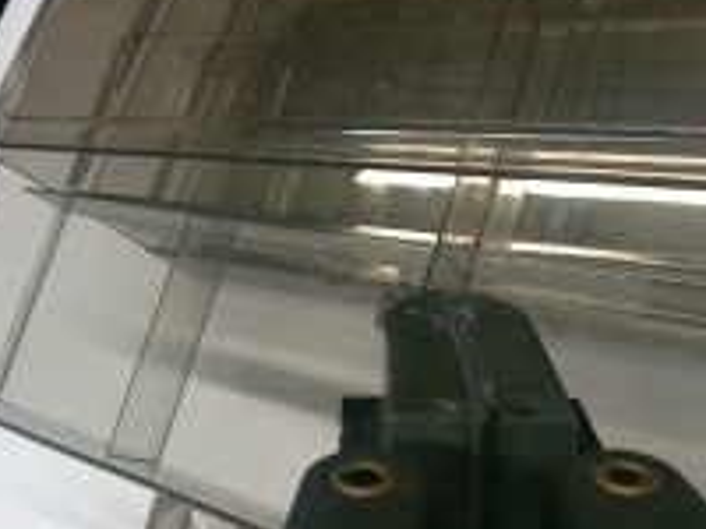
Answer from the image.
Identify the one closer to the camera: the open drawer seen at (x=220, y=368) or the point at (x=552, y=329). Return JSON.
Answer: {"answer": "point at (x=552, y=329)"}
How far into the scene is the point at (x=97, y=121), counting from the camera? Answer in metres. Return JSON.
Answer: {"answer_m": 0.216}
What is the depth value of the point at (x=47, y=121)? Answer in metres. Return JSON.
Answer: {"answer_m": 0.228}
